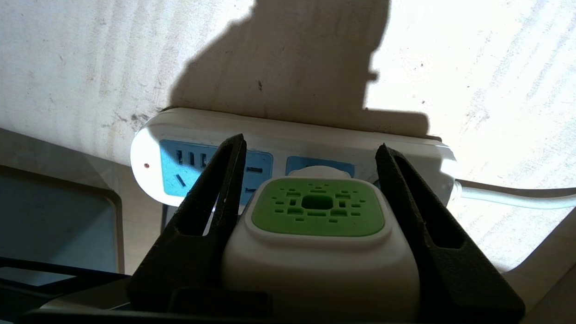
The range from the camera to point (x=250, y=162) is 16.8 cm.
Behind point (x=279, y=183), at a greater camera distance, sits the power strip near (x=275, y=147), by 6.8 cm.
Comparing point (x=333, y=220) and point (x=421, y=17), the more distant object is point (x=421, y=17).
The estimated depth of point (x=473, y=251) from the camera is 7.5 cm.
